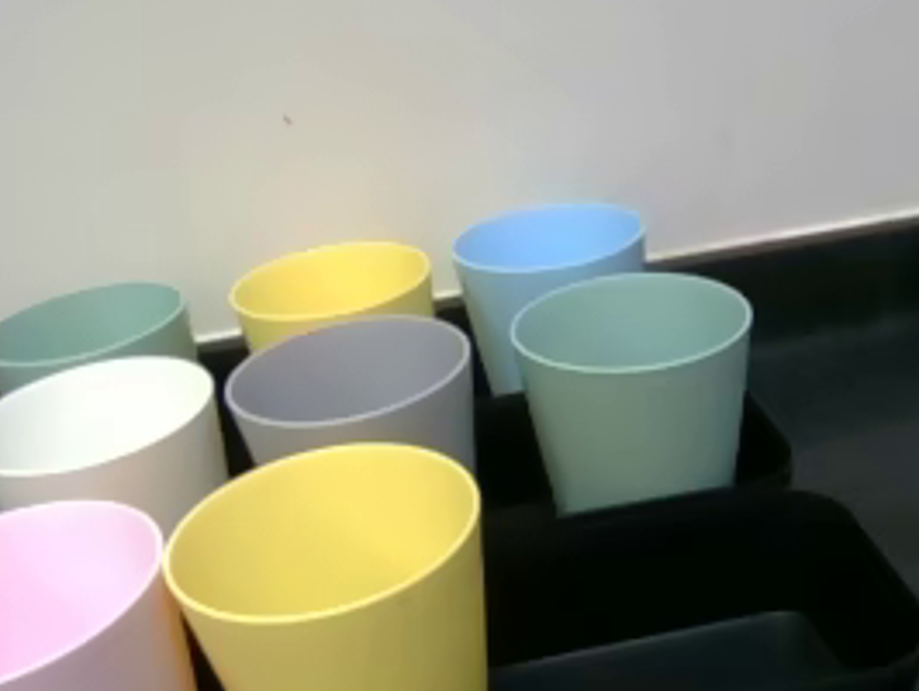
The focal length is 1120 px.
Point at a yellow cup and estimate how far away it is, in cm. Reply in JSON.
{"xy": [326, 551], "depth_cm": 32.5}
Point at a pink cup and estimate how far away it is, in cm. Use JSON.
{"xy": [74, 685], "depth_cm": 25.7}
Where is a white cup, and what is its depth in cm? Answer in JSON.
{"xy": [25, 440], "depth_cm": 37.9}
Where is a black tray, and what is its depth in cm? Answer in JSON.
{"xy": [709, 623], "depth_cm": 36.6}
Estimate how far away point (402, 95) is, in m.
0.488
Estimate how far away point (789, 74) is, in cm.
51.3
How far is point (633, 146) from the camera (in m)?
0.517
